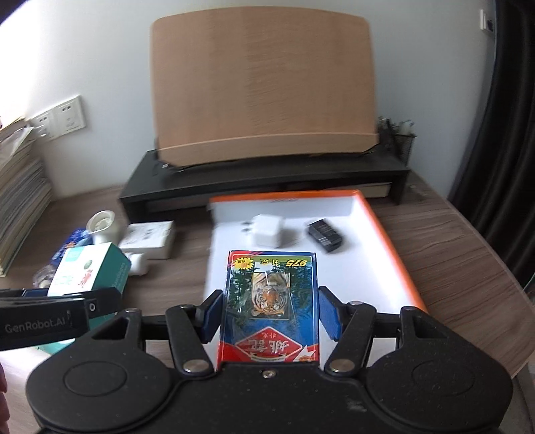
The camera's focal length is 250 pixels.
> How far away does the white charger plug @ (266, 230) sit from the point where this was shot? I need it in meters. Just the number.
0.332
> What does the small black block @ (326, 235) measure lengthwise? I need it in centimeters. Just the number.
5.1
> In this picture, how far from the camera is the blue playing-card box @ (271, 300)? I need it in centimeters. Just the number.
13.0
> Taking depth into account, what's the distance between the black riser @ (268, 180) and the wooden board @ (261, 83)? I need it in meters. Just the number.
0.163
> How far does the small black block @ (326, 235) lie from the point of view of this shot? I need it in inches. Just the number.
13.1
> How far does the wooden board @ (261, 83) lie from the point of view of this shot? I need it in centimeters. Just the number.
34.6
